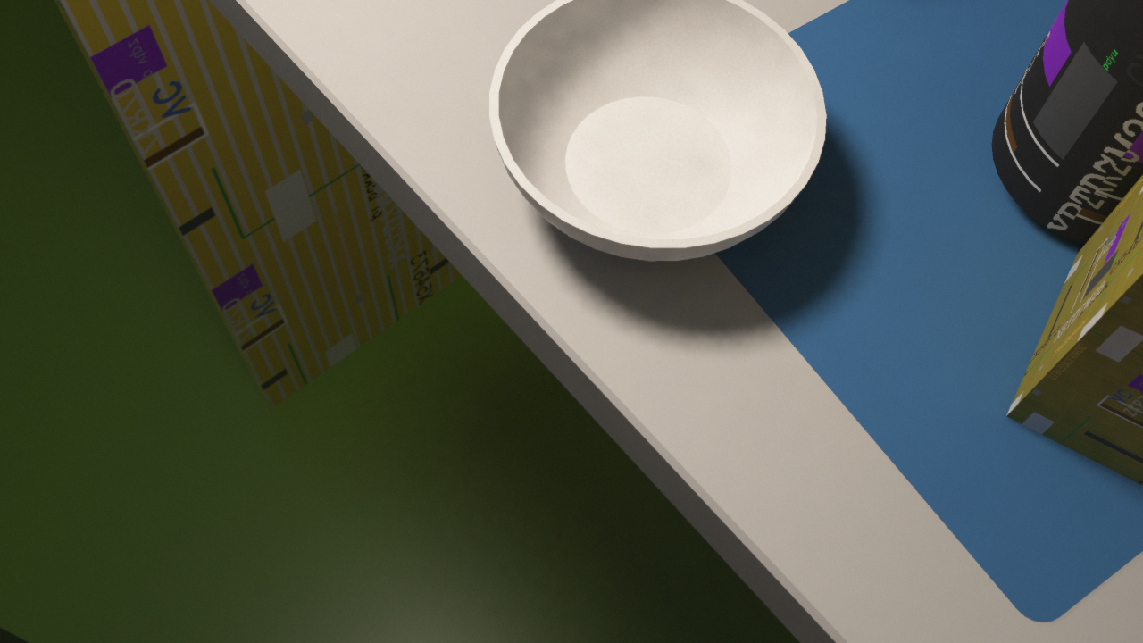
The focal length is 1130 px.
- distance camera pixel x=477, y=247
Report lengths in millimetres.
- 383mm
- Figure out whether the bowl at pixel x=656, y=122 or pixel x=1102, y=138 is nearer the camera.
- Pixel x=1102, y=138
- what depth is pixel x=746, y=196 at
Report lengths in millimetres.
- 385mm
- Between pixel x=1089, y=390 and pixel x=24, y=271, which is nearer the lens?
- Pixel x=1089, y=390
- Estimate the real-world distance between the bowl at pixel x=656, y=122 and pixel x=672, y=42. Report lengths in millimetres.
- 29mm
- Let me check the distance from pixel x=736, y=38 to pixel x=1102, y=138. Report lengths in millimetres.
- 124mm
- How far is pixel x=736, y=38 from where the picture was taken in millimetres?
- 396mm
